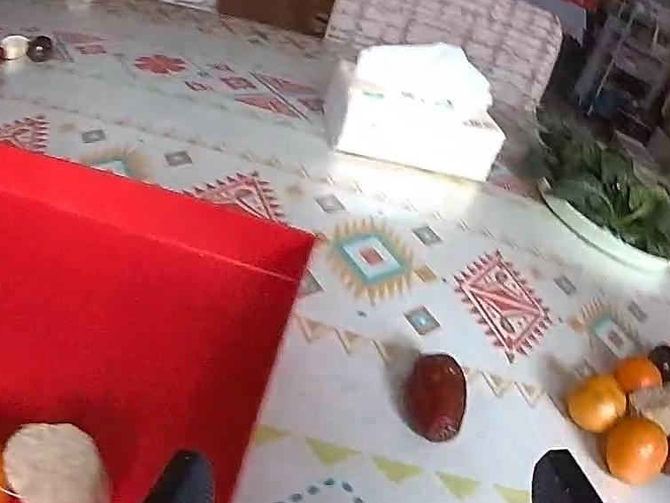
Would it be wrong to say the dark fruit seen at <437, 381> is in the right half of the picture?
Answer:
No
Should a rope on the red tray seen at <108, 305> be pulled leftwards to centre it in the frame?
Answer:
No
